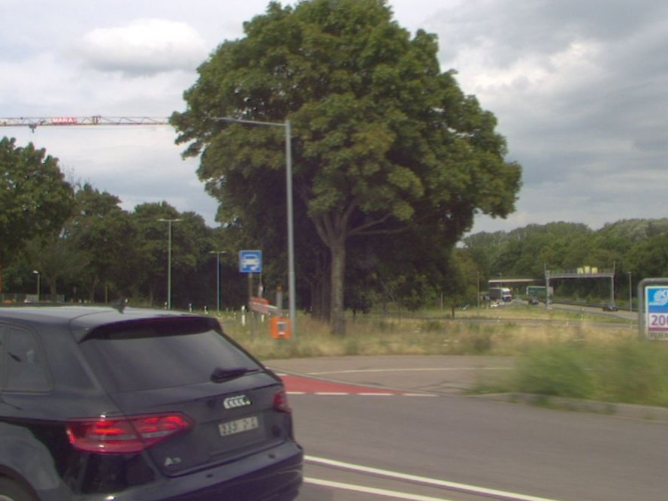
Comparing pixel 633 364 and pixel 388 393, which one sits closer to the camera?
pixel 633 364

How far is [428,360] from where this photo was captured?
54.6 ft

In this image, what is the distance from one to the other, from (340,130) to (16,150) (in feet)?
156

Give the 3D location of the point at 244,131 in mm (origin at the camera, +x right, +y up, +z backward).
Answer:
(-3052, 3910, -25217)

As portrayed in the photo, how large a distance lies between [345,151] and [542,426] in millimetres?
15019

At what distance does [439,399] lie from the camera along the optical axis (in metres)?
11.2

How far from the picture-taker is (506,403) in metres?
10.8

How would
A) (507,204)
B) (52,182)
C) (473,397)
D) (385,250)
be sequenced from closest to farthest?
(473,397), (507,204), (385,250), (52,182)

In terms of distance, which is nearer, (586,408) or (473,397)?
(586,408)

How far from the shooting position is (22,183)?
59.2 m

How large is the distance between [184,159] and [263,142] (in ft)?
23.5

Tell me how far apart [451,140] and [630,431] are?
18.0 meters

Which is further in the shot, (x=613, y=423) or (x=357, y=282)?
(x=357, y=282)

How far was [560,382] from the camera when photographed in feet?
33.5

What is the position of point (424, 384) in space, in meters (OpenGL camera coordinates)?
(1.62, -2.30, -13.17)

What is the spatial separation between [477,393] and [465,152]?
48.3 ft

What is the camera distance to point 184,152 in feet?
99.1

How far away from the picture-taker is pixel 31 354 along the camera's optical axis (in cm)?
389

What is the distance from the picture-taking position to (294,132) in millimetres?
23949

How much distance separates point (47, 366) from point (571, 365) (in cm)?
825

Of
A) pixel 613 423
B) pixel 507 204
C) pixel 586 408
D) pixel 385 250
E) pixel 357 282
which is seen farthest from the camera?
pixel 357 282

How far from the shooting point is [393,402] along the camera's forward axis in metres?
10.7

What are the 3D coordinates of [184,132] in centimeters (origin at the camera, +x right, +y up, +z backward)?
(-604, 455, -2974)
